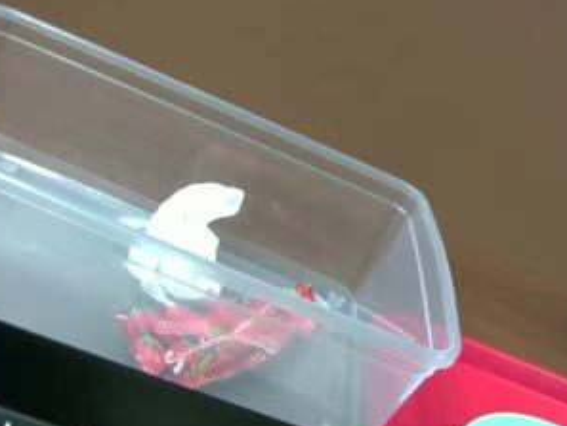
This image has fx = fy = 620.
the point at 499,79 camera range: 56.9 cm
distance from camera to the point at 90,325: 27.8 cm
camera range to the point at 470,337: 49.8 cm
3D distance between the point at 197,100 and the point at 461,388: 26.6 cm
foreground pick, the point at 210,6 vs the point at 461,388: the point at 461,388
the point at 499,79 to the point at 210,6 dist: 27.1 cm
